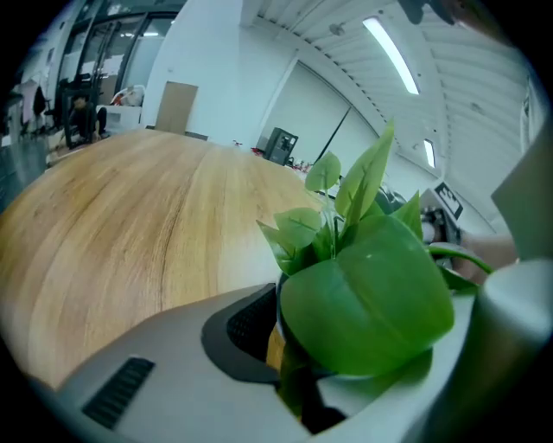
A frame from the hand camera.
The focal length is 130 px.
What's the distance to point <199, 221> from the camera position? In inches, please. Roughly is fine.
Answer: ~8 in
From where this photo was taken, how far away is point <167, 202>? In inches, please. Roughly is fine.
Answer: ~8 in
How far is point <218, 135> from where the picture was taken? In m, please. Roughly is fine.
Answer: ~2.21 m
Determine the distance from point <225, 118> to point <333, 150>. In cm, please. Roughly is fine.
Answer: ~289 cm
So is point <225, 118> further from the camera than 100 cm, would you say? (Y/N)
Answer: Y
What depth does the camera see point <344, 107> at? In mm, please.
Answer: ~2523 mm
